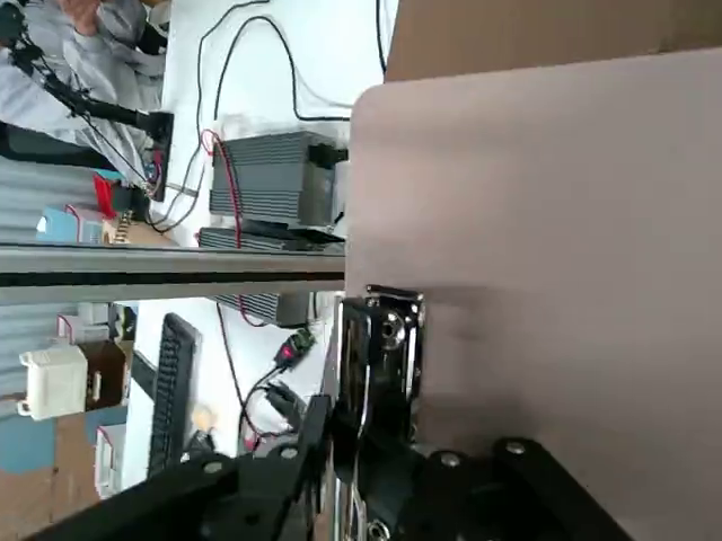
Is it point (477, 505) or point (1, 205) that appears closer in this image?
point (477, 505)

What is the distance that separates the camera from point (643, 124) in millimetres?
96

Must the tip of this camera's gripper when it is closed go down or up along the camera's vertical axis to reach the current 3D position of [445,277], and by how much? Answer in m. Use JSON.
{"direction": "up", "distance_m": 0.050}

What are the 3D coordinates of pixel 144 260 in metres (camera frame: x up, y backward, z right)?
(0.013, -0.355, -0.177)

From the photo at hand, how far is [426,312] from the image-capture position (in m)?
0.120

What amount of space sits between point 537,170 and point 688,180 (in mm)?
31

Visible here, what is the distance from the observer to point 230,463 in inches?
4.20

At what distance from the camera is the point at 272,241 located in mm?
606

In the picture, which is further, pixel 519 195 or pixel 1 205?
pixel 1 205

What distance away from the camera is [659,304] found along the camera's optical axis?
98 mm

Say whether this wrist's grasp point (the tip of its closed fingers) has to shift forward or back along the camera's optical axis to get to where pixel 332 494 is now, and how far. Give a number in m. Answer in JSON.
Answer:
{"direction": "back", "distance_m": 0.027}

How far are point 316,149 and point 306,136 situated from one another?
2.0 centimetres

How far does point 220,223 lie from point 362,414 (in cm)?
71.0

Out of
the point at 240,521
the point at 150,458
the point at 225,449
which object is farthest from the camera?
the point at 150,458

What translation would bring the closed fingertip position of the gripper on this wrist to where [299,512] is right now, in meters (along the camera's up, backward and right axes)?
(-0.004, 0.055, -0.007)

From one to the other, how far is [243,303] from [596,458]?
1.970ft

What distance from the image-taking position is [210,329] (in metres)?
0.853

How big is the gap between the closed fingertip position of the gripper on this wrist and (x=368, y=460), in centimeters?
4.8

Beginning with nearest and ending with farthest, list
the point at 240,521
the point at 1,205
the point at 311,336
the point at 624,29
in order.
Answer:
the point at 240,521 → the point at 624,29 → the point at 311,336 → the point at 1,205

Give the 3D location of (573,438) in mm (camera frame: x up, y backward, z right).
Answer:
(-40, -107, 52)

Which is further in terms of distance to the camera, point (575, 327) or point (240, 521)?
point (575, 327)

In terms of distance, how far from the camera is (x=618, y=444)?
103mm

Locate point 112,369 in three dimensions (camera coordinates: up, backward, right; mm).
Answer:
(-569, -2675, -1544)

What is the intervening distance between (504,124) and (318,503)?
111 mm

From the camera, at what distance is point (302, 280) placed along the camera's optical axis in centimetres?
48.2

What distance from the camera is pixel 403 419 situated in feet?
0.370

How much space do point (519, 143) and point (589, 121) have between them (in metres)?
0.016
